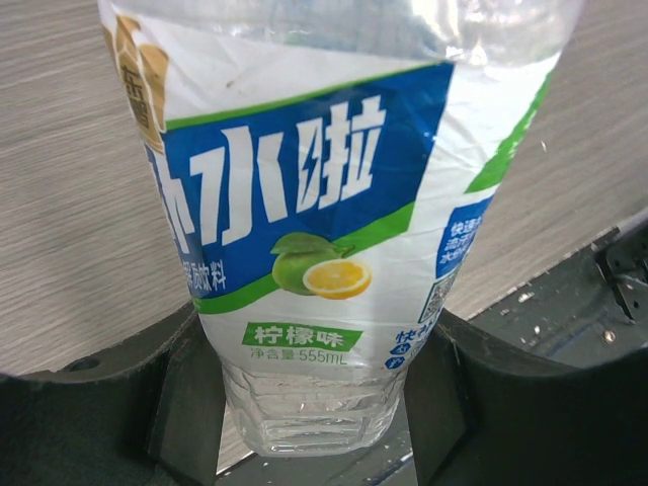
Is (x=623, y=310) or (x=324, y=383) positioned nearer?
(x=324, y=383)

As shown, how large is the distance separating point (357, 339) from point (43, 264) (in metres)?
0.213

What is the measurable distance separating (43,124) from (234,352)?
221 millimetres

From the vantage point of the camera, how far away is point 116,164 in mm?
240

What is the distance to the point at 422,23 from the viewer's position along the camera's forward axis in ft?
0.158

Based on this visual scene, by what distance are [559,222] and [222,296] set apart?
1.151 feet

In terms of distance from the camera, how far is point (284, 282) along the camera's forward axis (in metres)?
0.073

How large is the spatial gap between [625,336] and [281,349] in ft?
1.260

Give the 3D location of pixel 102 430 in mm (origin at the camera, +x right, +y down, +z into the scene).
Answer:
(-33, 27, 58)

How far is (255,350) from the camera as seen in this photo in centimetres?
9.1

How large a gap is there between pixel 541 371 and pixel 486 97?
0.160ft

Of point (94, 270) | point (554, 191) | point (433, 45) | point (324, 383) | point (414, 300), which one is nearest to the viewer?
point (433, 45)

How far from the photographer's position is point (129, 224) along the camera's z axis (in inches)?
9.36

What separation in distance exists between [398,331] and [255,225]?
0.040m

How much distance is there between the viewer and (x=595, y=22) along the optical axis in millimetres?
395

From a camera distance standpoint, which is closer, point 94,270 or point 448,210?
point 448,210

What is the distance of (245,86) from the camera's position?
0.170 ft

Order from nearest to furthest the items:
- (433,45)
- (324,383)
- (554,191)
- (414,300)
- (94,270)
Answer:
(433,45) → (414,300) → (324,383) → (94,270) → (554,191)

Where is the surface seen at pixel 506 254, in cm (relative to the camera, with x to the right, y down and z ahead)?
(14.8, 0.8, 32.2)

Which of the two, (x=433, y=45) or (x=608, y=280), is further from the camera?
(x=608, y=280)

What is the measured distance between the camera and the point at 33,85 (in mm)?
231

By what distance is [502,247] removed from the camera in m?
0.322

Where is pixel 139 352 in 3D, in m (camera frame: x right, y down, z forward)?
(-0.040, 0.023, 0.084)
